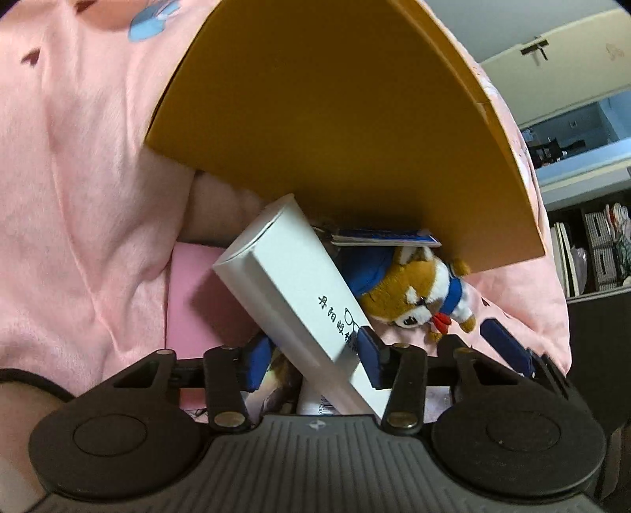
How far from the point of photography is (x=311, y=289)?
0.130 meters

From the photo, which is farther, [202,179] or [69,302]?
[202,179]

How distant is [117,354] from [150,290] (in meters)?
0.045

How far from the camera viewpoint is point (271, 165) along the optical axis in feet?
0.454

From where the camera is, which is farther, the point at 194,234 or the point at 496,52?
the point at 496,52

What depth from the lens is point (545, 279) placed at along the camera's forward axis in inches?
13.70

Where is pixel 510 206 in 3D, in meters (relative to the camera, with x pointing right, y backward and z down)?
(0.121, -0.152, -0.036)

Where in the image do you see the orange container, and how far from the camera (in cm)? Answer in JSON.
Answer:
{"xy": [335, 130], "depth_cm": 11.4}

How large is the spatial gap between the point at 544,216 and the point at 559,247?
1.383 metres

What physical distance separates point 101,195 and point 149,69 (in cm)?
8.9

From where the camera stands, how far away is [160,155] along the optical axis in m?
0.127

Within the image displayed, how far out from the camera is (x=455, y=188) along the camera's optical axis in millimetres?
143

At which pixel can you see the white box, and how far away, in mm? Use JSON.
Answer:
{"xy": [292, 288], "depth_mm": 120}

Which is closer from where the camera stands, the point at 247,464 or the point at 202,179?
the point at 247,464

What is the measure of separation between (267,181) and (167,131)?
0.197 ft

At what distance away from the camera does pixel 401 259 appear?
17.7cm

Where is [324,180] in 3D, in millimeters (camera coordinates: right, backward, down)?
(4, -149, -44)

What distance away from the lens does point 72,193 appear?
3.80 inches

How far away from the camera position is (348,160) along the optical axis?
0.433 feet
